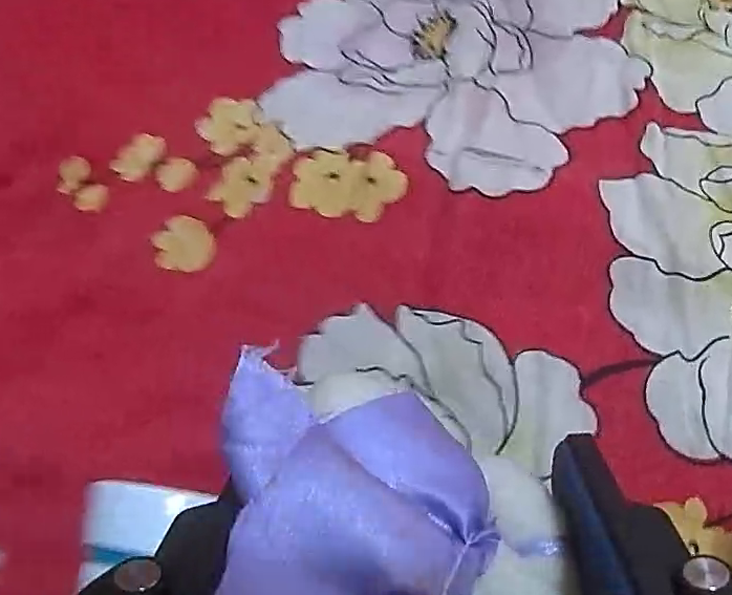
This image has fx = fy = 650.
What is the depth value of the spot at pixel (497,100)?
It's about 23.3 centimetres away.
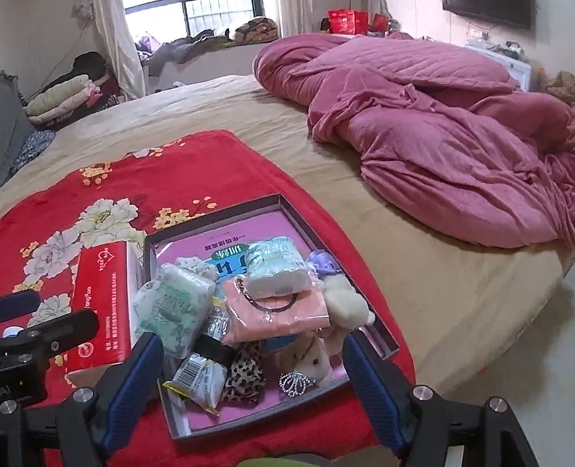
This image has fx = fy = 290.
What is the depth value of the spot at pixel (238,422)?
It's about 20.1 centimetres away.
